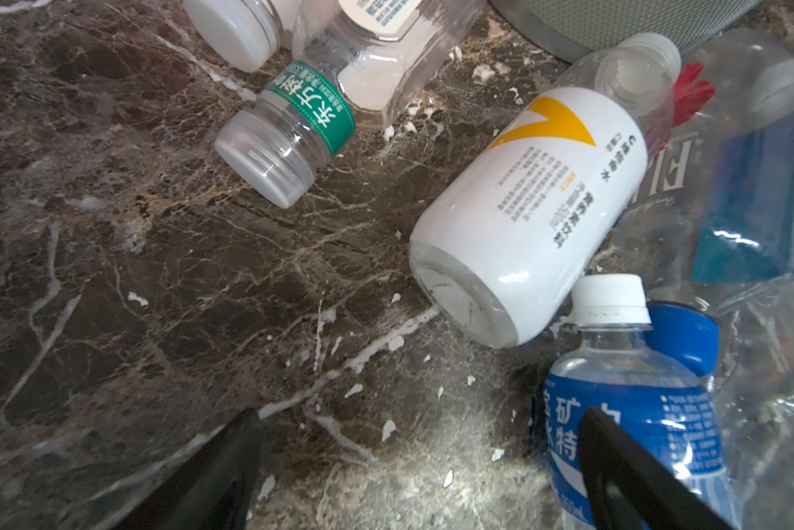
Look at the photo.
Would turning the camera left swing it toward or away from the white-capped blue bottle near 630,394?
away from
If the image were cropped to keep only x >= width / 2, would the yellow wedge be cut out?
no
